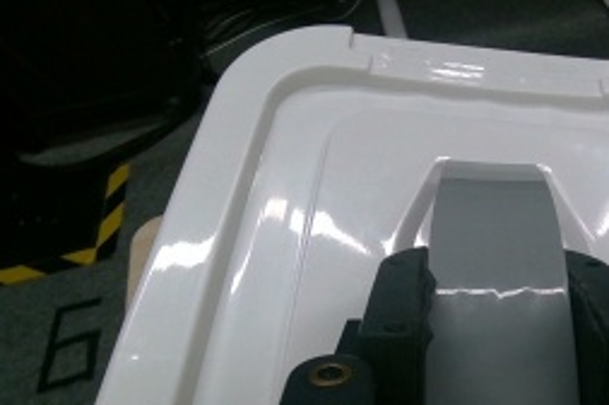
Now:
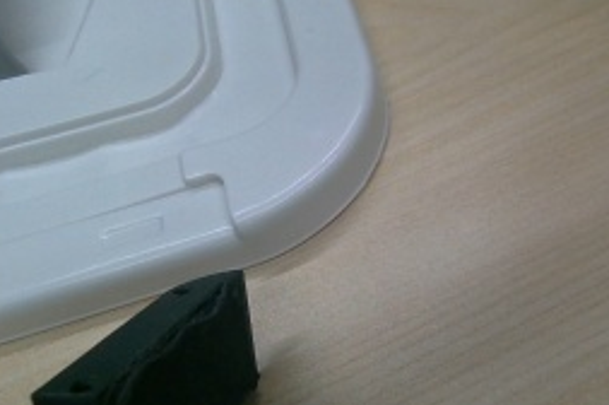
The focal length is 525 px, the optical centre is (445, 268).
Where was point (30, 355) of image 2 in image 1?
out of view
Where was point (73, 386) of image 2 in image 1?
on the gripper
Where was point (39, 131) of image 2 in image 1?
out of view
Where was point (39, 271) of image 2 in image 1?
out of view
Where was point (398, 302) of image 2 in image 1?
out of view
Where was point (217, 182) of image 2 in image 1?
out of view
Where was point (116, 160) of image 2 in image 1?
out of view
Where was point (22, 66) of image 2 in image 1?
out of view
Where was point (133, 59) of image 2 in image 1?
out of view
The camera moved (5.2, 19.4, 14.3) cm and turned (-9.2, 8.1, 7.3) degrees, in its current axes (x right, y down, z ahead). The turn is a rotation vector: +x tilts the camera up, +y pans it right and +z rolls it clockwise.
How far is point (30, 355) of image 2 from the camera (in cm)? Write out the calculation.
In image 1: out of view, so can't triangulate
Estimated depth ≈ 10.1 cm
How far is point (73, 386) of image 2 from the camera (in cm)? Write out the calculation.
In image 1: it moves with the camera, so can't triangulate
Estimated depth ≈ 5.8 cm
